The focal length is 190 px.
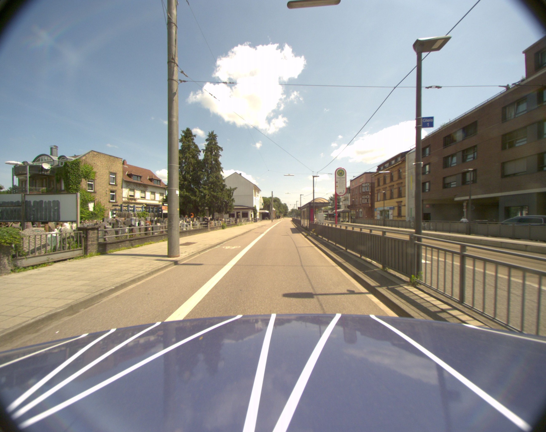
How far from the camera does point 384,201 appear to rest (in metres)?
45.2

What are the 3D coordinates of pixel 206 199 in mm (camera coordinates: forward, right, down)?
(29354, -10386, -2827)

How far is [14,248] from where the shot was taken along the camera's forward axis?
4615 millimetres

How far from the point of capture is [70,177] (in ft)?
92.5

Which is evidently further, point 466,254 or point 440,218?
point 440,218

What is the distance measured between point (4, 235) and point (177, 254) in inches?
153

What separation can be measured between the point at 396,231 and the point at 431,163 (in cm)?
1953

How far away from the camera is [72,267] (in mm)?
5882

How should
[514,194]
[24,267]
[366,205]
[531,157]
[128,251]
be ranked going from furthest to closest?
[366,205] > [514,194] > [531,157] > [128,251] > [24,267]

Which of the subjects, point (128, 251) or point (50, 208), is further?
point (128, 251)

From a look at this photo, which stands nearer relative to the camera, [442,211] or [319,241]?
[319,241]

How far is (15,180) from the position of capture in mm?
28974

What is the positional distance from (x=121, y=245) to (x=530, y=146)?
107 ft

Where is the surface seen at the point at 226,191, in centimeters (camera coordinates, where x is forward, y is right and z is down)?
(3205, -787, -437)

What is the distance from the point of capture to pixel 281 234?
59.1 ft

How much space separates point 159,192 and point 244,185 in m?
20.5

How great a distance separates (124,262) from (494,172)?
33296mm

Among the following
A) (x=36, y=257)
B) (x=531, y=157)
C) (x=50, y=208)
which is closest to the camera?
(x=36, y=257)

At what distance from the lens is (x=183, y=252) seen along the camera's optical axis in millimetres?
8510

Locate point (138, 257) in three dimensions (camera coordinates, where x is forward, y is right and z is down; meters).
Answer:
(7.34, -5.20, 1.52)

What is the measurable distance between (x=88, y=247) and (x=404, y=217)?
4456cm

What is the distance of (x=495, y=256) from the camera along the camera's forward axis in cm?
825

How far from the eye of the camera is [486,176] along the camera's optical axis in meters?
21.8
